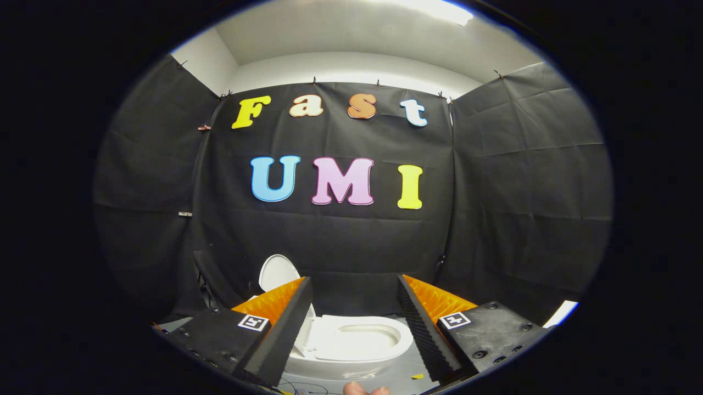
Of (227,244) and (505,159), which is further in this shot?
(227,244)

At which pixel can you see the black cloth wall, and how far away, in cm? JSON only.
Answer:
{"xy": [340, 247], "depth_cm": 98.4}

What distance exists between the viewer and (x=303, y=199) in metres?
0.978

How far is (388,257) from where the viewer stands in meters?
1.016

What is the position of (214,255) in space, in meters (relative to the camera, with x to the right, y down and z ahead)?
(-0.930, 0.380, 0.864)

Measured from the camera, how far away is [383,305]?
3.272 ft

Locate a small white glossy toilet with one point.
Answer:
[351, 345]

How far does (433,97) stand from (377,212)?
1243mm

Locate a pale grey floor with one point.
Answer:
[403,376]

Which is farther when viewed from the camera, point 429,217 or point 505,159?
point 429,217

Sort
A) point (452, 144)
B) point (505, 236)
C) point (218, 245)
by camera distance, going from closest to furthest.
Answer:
point (505, 236)
point (218, 245)
point (452, 144)

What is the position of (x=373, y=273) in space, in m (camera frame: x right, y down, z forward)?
(0.103, 0.469, 0.999)

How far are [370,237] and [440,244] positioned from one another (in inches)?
19.36

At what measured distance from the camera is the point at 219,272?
0.853 meters

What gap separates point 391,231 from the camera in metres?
1.028

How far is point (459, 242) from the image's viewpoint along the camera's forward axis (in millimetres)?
1024

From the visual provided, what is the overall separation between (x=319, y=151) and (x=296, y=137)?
0.190 metres

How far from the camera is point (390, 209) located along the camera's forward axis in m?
1.037

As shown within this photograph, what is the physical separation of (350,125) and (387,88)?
564 mm

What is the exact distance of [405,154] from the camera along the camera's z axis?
107.9cm
